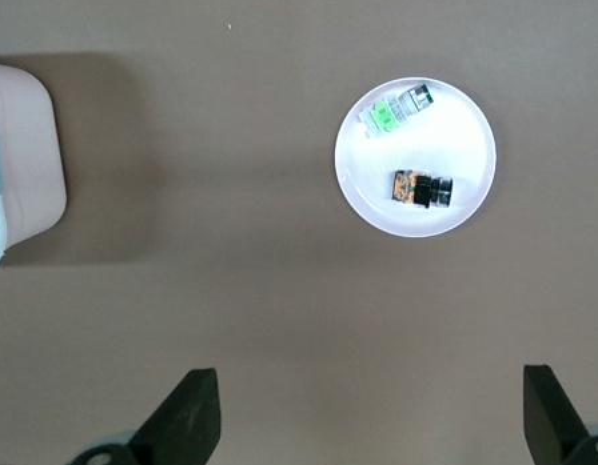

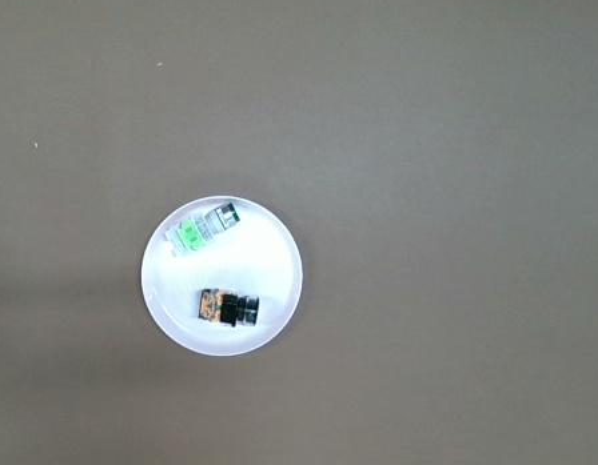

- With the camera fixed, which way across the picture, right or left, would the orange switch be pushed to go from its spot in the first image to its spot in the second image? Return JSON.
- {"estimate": "left"}
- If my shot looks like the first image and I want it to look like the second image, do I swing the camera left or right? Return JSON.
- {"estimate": "right"}
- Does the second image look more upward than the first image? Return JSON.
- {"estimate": "yes"}
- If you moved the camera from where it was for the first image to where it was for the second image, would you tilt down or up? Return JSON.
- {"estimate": "up"}
